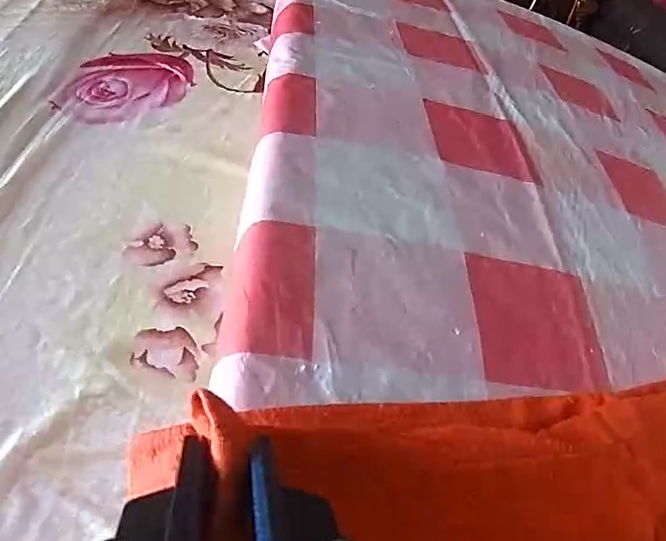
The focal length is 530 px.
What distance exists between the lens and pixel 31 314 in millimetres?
279

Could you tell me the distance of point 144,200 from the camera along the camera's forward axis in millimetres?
358

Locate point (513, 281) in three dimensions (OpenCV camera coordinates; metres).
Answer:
(0.070, 0.003, 0.199)

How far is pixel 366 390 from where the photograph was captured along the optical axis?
6.06 inches

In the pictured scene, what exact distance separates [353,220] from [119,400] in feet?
0.525

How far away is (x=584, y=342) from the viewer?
0.619 feet

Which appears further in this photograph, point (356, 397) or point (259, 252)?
point (259, 252)

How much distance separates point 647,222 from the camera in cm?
26.1

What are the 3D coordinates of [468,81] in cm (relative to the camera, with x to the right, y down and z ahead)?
(8.6, -11.5, 30.8)

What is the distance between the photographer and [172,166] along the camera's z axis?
389 millimetres

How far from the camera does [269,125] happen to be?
9.21 inches

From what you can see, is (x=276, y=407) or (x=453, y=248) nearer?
(x=276, y=407)

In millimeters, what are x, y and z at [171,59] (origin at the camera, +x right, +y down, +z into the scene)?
(-154, -219, 498)

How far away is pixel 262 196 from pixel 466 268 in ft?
0.266

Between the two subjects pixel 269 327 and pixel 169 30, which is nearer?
pixel 269 327

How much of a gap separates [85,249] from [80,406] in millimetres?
113

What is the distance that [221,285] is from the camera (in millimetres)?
327

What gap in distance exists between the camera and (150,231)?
13.44 inches

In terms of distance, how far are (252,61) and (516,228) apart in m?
0.395

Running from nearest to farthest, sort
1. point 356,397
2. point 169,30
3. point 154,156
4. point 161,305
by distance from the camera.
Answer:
point 356,397, point 161,305, point 154,156, point 169,30

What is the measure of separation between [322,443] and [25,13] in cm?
66.0

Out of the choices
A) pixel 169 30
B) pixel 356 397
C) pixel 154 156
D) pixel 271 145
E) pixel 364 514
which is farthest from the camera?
pixel 169 30

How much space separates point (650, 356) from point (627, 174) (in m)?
0.141
